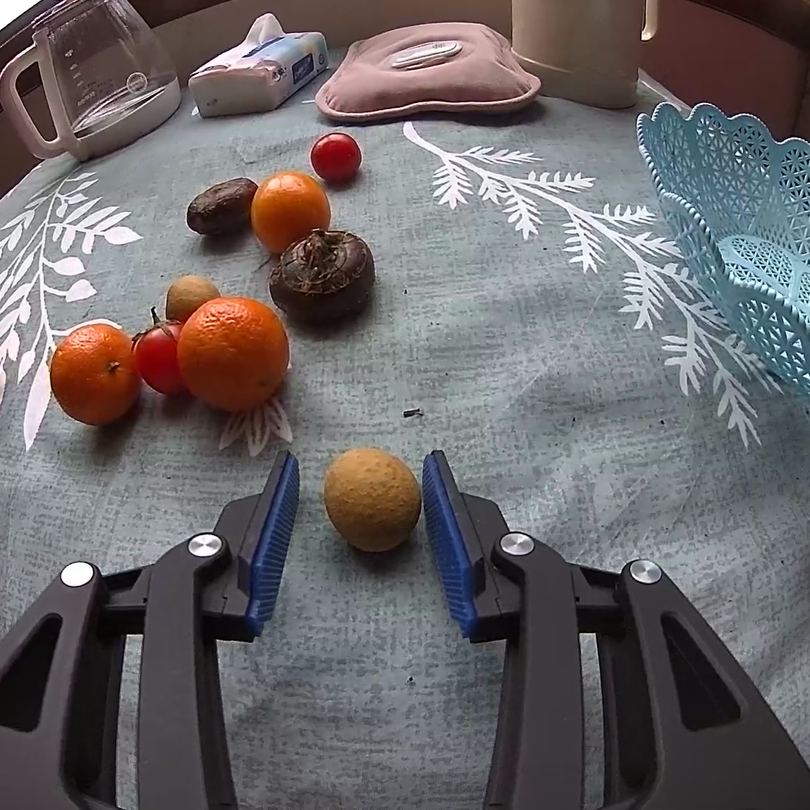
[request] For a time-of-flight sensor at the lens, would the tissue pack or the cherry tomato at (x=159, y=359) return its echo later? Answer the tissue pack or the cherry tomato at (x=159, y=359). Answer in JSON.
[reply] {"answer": "the tissue pack"}
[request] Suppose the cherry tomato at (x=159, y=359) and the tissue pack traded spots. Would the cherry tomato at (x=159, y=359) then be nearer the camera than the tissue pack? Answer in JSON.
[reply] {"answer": "no"}
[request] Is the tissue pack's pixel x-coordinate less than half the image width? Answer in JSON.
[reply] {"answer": "yes"}
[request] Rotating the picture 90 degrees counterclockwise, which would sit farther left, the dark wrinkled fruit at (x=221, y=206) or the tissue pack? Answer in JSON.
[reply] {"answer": "the tissue pack"}
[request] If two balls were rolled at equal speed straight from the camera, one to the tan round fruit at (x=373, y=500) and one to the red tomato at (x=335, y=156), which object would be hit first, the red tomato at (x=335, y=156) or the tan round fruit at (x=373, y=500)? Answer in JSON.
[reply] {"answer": "the tan round fruit"}
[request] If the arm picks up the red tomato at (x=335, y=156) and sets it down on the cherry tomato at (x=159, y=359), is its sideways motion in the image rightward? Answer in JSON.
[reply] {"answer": "no"}
